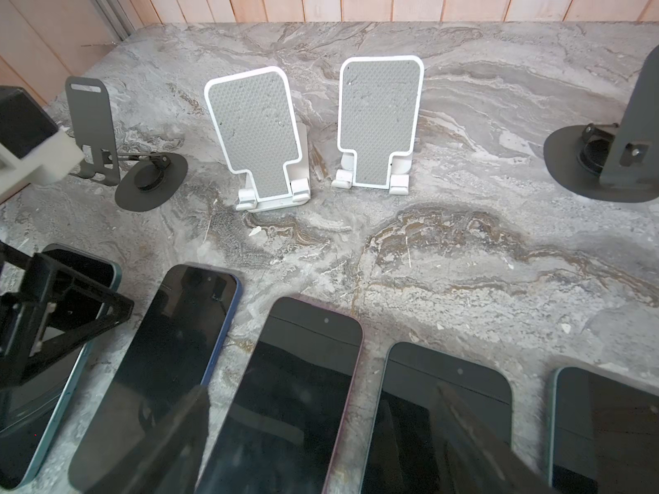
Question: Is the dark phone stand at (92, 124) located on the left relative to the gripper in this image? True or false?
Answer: True

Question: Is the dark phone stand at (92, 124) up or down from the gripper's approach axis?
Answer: up

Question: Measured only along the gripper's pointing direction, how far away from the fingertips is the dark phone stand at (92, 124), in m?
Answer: 0.205

